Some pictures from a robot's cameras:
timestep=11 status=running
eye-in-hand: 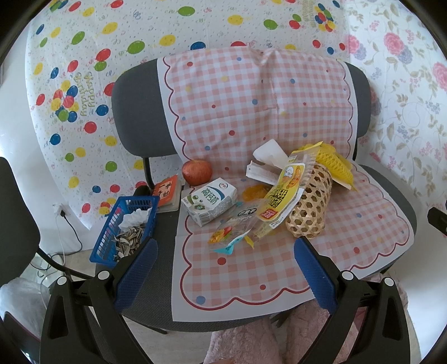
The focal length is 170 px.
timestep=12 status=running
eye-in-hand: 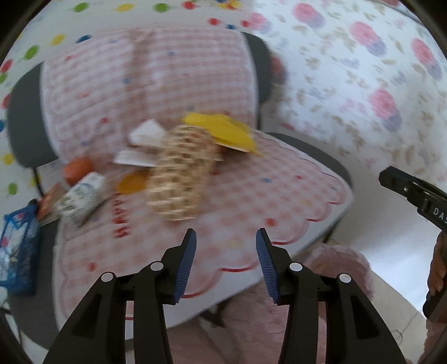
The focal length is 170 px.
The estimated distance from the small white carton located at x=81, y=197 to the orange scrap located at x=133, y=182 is 10.7 centimeters.
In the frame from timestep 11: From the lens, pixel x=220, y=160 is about 48.1 centimeters away.
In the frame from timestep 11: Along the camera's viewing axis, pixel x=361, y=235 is 26.9 centimeters out.
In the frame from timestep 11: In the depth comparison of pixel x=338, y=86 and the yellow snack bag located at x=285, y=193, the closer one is the yellow snack bag located at x=285, y=193.
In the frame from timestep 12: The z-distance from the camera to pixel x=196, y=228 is 21.8 centimeters.
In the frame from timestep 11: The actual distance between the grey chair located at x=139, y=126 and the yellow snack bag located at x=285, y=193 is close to 38.6 centimeters.
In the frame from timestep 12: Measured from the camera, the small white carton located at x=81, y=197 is 22.5 centimeters away.
